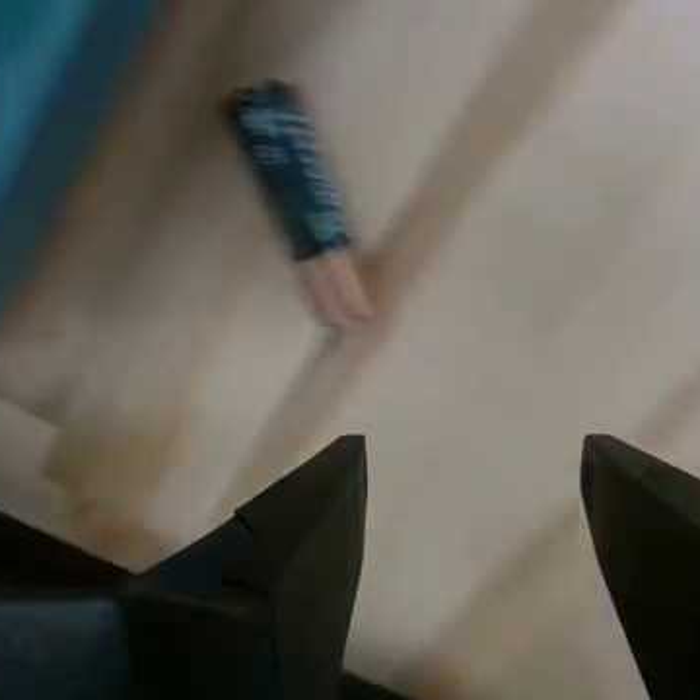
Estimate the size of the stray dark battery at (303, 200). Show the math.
True size ~ 5.5 cm
Endpoints: (254, 86), (356, 324)
Size in the image = sqrt((356 - 254)**2 + (324 - 86)**2) = 259 px
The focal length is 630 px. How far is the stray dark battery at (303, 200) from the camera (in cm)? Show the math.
Depth = focal length * true size / size in the image = 630 * 5.5 / 259 = 13.4 cm
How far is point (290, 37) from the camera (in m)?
0.126
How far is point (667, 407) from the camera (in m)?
0.159
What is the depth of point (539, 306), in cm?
14.8
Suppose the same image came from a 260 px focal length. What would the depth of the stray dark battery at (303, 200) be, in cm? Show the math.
Depth = focal length * true size / size in the image = 260 * 5.5 / 259 = 5.5 cm
